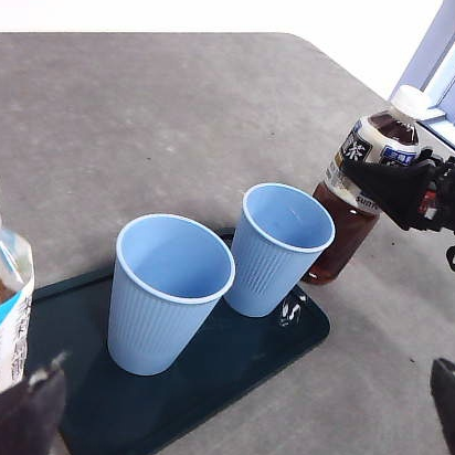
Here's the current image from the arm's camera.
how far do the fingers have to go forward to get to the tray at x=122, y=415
Roughly 19.8 centimeters
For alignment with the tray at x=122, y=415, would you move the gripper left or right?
Left
